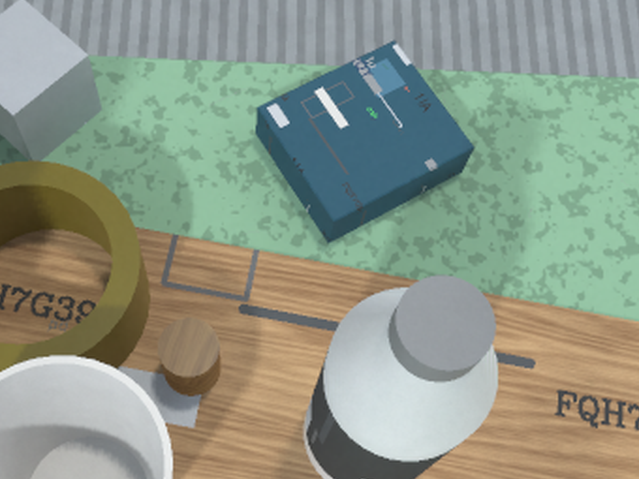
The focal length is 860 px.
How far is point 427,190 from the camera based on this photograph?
1.516ft

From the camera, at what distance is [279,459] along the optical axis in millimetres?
395

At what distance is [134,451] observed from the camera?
14.98 inches

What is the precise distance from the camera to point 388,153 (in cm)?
43.9

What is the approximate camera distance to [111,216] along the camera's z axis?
1.267 feet

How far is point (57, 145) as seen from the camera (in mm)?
453

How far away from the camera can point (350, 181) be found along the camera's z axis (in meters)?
0.430

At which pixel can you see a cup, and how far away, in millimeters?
[53, 474], 379 millimeters

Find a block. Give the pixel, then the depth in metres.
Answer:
(27, 79), 0.414 metres

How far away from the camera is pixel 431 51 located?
130.6 cm

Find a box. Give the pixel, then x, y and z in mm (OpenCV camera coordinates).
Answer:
[361,139], at (21, -49, 441)
